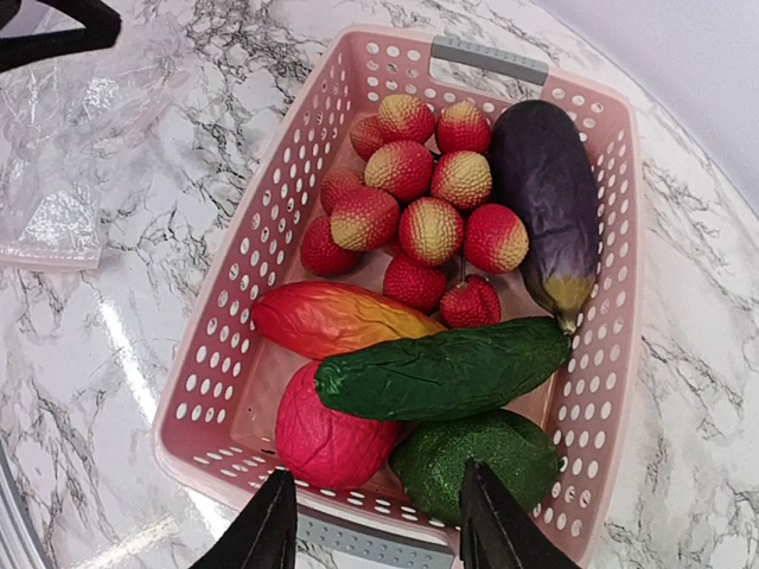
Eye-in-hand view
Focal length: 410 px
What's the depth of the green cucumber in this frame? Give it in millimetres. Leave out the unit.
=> 163
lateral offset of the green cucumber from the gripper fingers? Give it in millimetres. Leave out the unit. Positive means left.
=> -30
